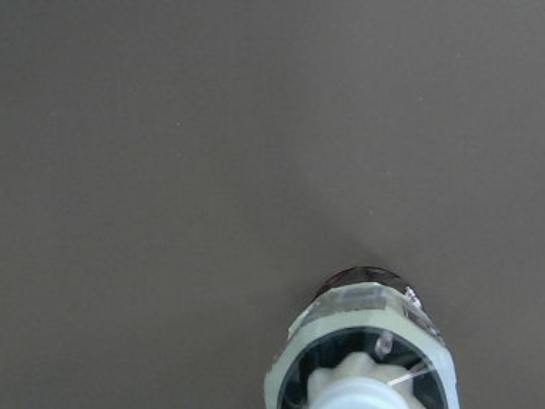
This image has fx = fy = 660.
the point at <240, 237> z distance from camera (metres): 0.386
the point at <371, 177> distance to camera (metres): 0.375
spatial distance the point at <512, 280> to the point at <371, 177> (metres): 0.097
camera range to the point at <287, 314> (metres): 0.380
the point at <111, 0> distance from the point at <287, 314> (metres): 0.215
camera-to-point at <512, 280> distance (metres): 0.362
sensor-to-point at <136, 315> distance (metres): 0.394
